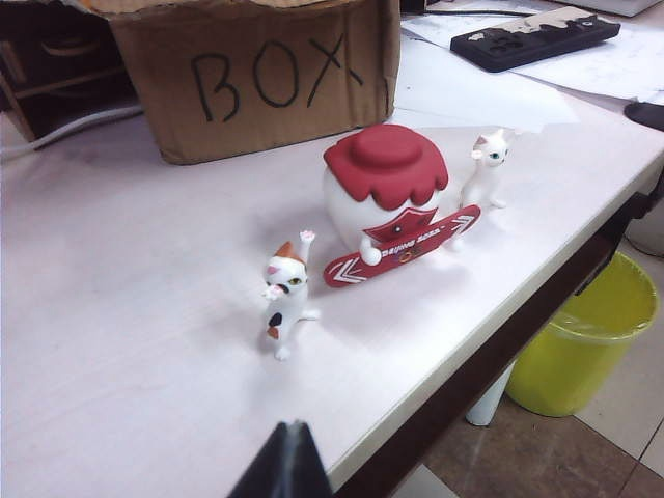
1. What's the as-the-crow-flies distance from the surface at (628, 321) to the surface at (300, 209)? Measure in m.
approx. 0.832 meters
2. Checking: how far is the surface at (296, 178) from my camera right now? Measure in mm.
approx. 341 millimeters
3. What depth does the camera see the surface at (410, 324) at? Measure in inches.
approx. 9.5 inches
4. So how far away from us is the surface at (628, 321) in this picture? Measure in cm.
approx. 89.8 centimeters
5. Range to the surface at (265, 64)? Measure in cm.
approx. 33.1 centimeters
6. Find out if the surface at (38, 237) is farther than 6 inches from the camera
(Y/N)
Y
